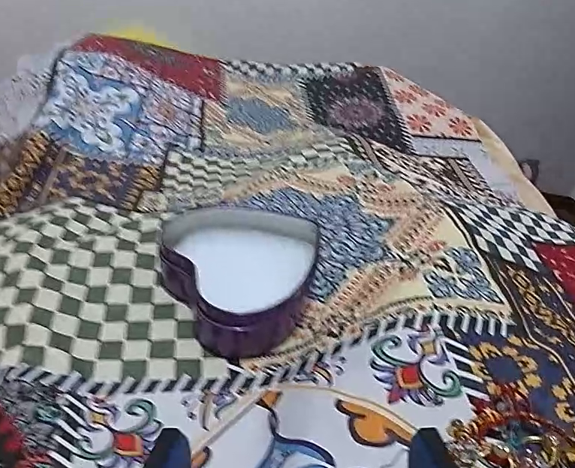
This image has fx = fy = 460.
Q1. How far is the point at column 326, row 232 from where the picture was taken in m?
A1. ~0.338 metres

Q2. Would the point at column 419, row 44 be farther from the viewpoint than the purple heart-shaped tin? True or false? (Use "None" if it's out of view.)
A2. true

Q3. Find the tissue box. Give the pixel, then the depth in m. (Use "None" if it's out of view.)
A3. None

